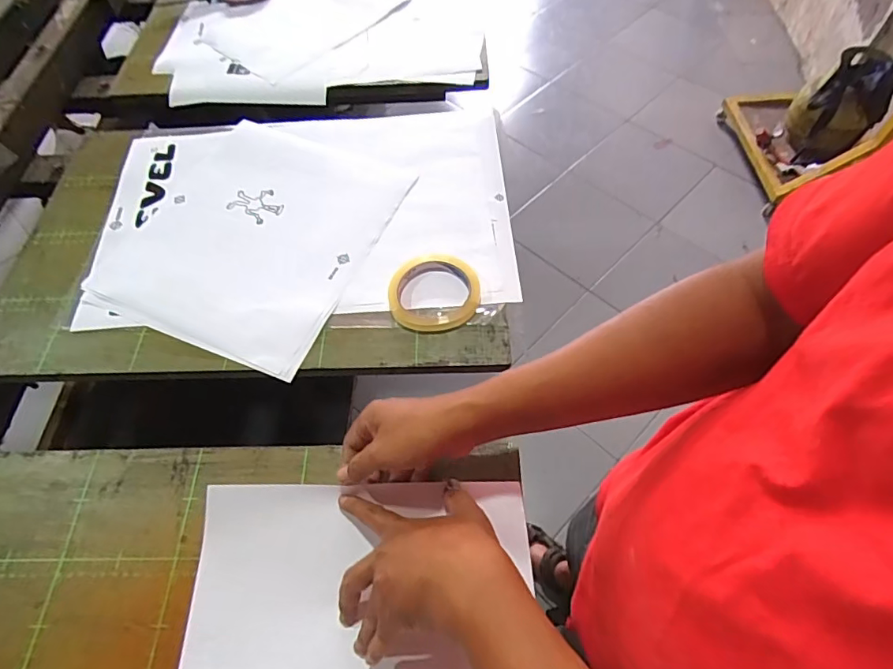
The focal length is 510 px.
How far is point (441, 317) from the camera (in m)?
0.562
